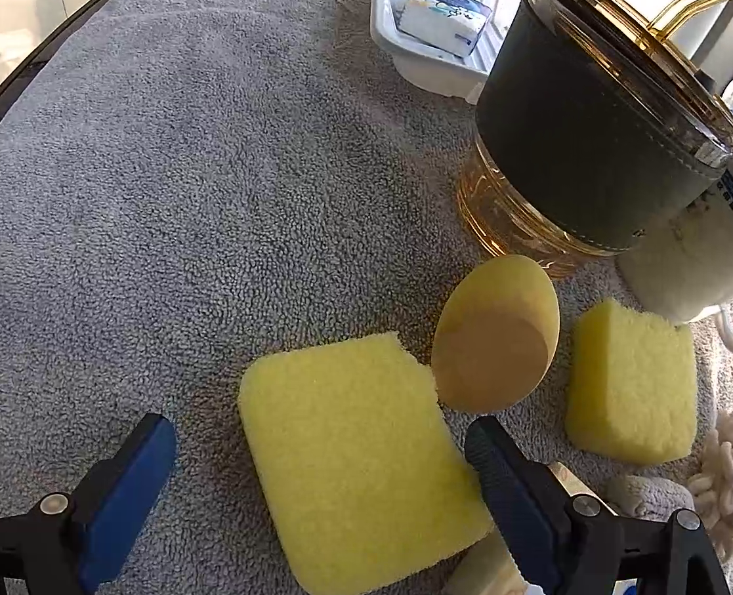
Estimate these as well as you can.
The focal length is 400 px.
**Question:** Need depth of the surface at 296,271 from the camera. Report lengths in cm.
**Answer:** 14.0 centimetres

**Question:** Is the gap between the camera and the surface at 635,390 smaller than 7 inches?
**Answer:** yes

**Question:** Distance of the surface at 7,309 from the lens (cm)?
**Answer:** 10.8 centimetres

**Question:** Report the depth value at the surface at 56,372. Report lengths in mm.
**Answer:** 105 millimetres

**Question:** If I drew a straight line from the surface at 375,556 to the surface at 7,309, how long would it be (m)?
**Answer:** 0.151 metres

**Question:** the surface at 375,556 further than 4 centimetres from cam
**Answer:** yes

